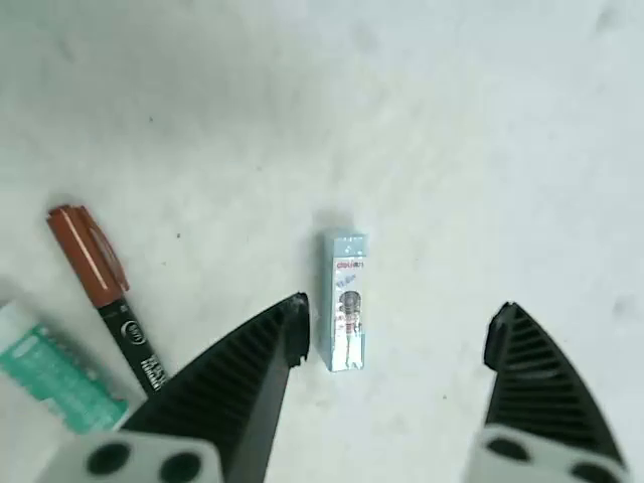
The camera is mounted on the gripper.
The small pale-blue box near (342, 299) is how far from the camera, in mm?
Around 206 mm.
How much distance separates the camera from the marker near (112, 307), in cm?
Estimated at 18.8 cm.
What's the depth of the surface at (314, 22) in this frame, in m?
0.203 m, roughly.
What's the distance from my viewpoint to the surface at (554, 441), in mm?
Roughly 79 mm from the viewpoint.
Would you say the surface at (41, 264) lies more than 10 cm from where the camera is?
yes
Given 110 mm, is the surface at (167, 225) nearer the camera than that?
no
